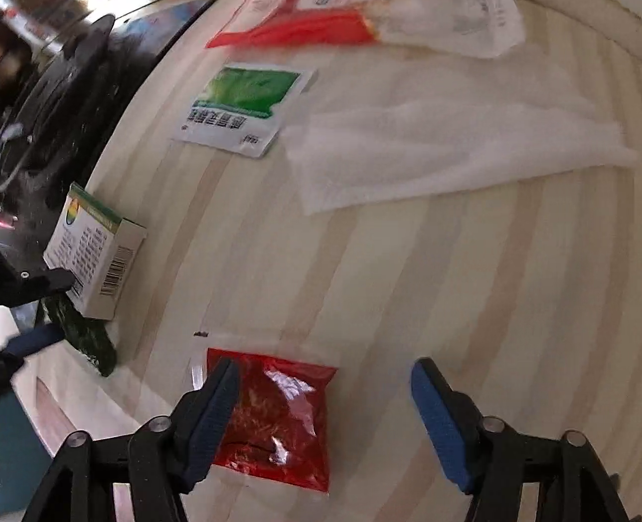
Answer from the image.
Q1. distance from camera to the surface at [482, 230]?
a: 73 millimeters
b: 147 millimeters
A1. b

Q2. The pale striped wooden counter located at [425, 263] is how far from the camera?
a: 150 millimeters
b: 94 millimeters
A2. a

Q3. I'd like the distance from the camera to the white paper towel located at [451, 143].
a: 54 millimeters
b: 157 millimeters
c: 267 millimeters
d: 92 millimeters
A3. b

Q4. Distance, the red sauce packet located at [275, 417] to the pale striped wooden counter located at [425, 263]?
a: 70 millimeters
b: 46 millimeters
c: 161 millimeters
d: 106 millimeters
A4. d

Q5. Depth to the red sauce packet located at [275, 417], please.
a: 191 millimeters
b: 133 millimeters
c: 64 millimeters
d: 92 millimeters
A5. b

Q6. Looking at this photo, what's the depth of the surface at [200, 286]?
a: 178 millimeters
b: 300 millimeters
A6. a

